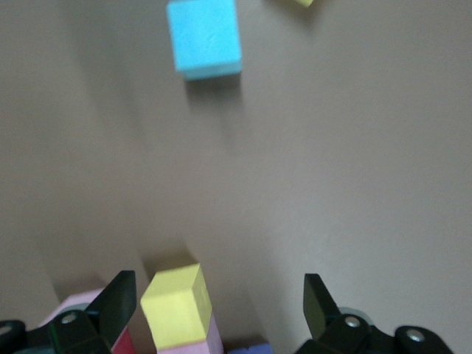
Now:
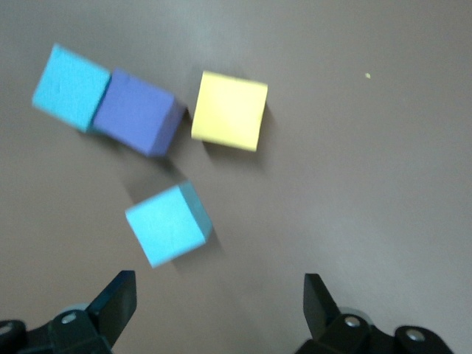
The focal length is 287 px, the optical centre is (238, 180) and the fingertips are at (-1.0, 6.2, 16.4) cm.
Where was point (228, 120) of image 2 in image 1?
out of view
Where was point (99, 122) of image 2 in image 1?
out of view
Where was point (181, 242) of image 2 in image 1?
[216, 54]
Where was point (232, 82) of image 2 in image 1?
out of view
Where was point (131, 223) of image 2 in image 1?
[171, 14]
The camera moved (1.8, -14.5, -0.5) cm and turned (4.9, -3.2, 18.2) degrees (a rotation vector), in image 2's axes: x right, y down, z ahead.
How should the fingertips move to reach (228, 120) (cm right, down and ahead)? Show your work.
In image 1: out of view, so can't triangulate
Depth by eye ≈ 26.3 cm
Right of the camera = (x - centre x) · depth / focal length = (228 - 238) · 26.3 / 287 = -0.9 cm
Down from the camera = (y - centre y) · depth / focal length = (120 - 180) · 26.3 / 287 = -5.5 cm
Offset = (right, down, depth) - fingertips = (-0.9, -5.5, 26.3) - (-1.0, 6.2, 16.4) = (0.1, -11.7, 9.9) cm
Between the fingers? no
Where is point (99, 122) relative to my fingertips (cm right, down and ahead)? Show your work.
In image 1: out of view, so can't triangulate
Depth by eye ≈ 26.9 cm
Right of the camera = (x - centre x) · depth / focal length = (99 - 238) · 26.9 / 287 = -13.0 cm
Down from the camera = (y - centre y) · depth / focal length = (122 - 180) · 26.9 / 287 = -5.4 cm
Offset = (right, down, depth) - fingertips = (-13.0, -5.4, 26.9) - (-1.0, 6.2, 16.4) = (-12.0, -11.6, 10.5) cm
Between the fingers? no
